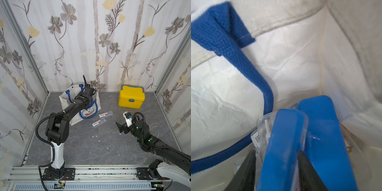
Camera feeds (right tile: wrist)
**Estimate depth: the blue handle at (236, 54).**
Roughly 8.1cm.

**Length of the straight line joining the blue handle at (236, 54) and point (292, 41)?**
approx 4.6cm

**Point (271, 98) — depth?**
Point (271, 98) sits about 15.8cm away.

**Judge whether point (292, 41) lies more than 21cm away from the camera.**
no

